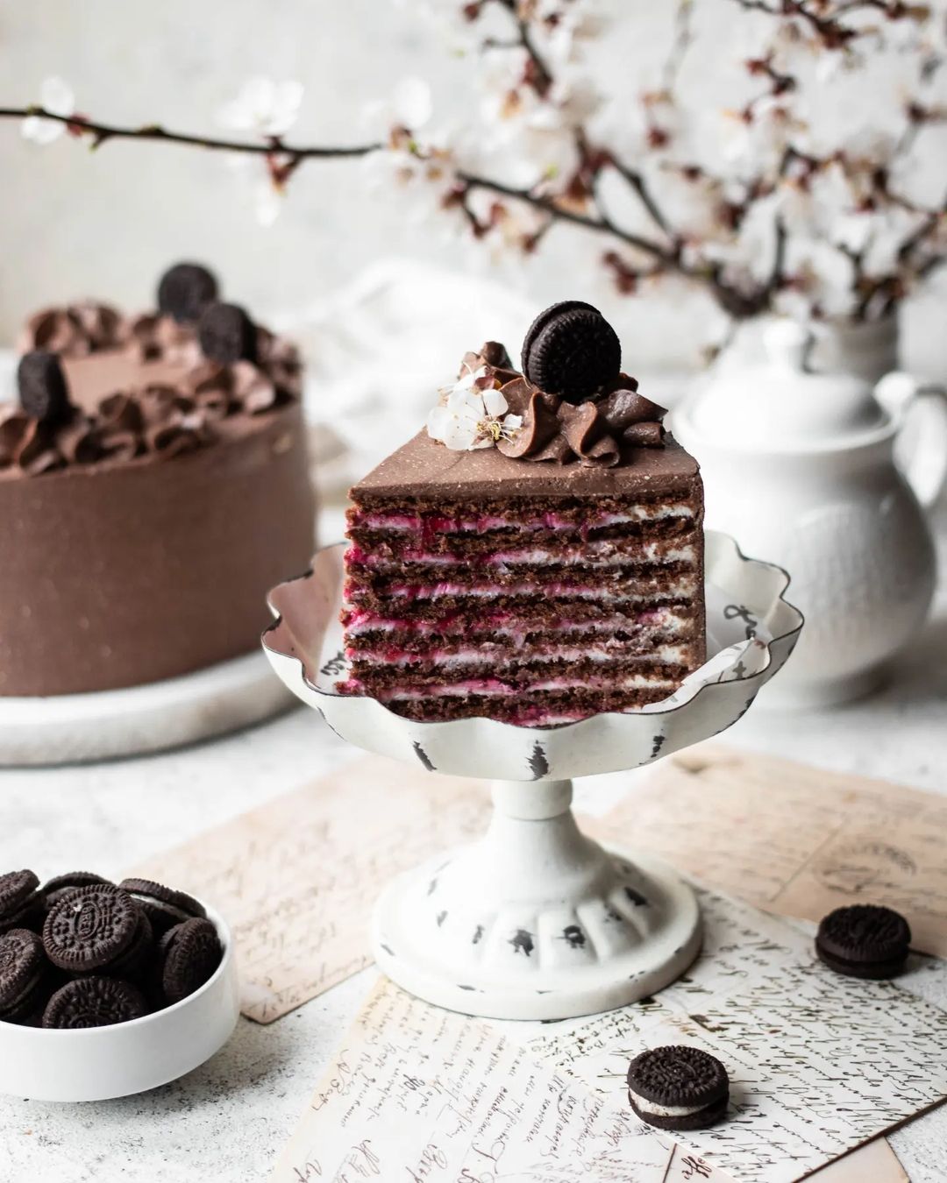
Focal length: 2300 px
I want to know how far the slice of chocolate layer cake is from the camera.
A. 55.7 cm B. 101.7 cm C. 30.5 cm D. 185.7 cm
B
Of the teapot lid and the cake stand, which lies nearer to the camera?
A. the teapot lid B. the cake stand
B
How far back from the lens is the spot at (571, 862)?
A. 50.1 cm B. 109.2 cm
B
